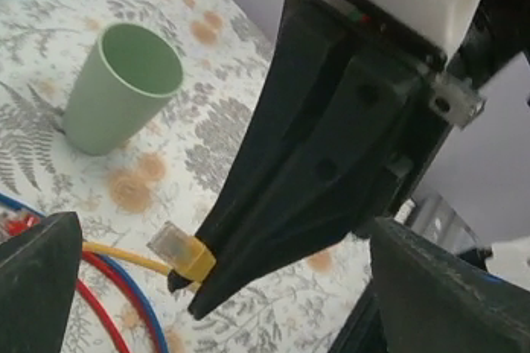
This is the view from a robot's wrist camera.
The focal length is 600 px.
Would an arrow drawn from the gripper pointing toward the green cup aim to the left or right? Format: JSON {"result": "left"}
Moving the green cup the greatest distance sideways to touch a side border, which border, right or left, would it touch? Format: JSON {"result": "right"}
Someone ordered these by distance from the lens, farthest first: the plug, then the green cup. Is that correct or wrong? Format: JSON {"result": "wrong"}
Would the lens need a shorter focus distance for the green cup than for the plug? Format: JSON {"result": "no"}
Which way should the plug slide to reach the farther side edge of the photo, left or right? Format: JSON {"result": "right"}
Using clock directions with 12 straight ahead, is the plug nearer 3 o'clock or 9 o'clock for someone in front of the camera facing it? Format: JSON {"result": "3 o'clock"}
